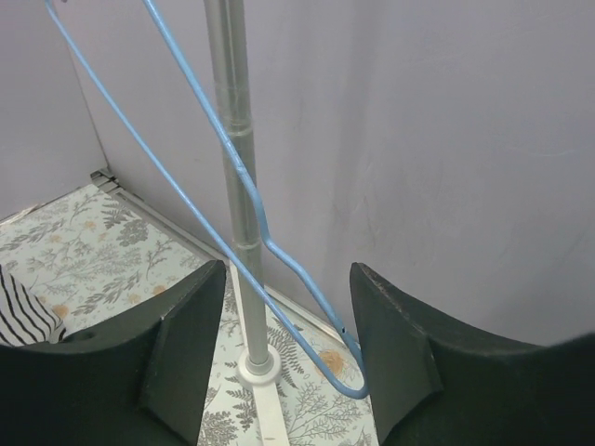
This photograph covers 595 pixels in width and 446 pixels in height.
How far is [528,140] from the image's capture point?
275 millimetres

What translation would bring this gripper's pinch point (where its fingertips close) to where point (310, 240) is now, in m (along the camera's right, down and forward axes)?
(0.028, 0.001, 0.346)

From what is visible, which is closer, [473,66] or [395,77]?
[473,66]

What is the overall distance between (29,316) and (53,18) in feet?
1.437

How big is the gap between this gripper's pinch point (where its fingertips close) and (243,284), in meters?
0.196

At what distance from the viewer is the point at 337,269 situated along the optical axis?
0.496m

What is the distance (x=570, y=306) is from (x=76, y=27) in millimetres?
740

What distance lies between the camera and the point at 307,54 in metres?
0.339

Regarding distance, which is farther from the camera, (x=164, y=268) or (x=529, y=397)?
(x=164, y=268)

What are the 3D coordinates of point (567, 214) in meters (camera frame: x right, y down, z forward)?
(0.223, -0.010, 0.289)

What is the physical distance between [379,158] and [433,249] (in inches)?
4.47

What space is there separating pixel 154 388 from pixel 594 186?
32.6cm

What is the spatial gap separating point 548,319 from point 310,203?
0.276m

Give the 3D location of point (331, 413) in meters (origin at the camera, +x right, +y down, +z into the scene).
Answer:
(0.052, 0.233, 0.453)

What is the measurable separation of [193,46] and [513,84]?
0.340 metres

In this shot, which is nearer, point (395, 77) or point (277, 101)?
point (395, 77)

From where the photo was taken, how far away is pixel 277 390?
468 millimetres

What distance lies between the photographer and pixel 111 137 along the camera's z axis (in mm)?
694

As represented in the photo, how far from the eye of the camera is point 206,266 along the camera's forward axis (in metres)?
0.135

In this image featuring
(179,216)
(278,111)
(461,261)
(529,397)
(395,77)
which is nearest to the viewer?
(529,397)

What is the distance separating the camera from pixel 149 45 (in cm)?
47.8

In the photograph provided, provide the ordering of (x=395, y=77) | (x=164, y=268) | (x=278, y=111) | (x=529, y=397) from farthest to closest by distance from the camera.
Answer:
(x=164, y=268)
(x=278, y=111)
(x=395, y=77)
(x=529, y=397)

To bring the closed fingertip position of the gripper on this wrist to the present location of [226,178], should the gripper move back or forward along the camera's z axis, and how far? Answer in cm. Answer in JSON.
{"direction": "forward", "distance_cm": 11.0}

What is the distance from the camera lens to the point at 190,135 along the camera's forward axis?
527mm

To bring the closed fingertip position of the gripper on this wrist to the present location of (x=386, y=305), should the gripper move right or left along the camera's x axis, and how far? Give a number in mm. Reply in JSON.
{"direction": "right", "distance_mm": 27}

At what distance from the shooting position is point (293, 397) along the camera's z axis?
0.464 m

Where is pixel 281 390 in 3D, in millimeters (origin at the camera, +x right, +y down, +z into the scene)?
(-12, 212, 468)
